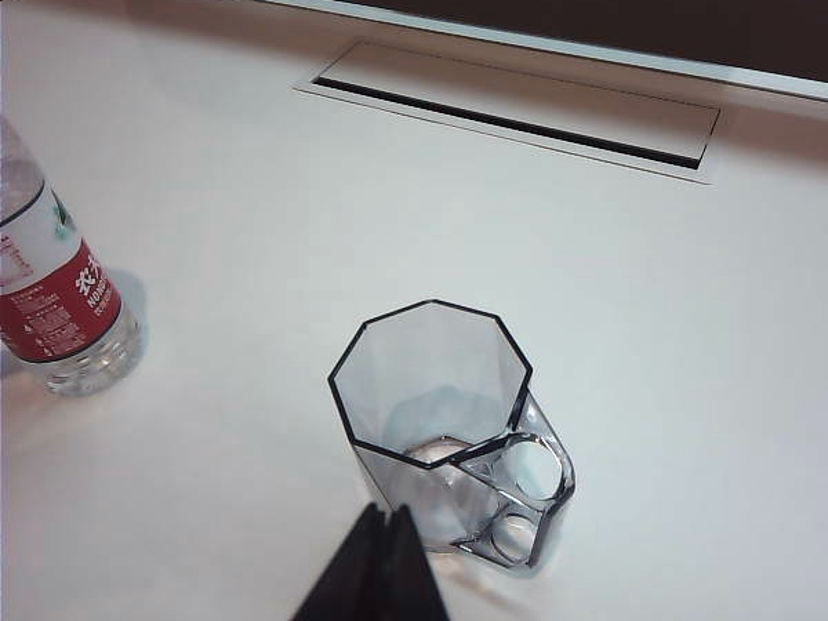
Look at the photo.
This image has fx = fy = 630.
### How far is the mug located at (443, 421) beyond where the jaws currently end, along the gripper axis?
The mug located at (443, 421): 18 cm.

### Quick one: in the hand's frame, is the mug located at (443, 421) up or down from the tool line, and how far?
Shift 15 cm down.

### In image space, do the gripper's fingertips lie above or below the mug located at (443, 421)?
In the image, the gripper's fingertips are below the mug located at (443, 421).

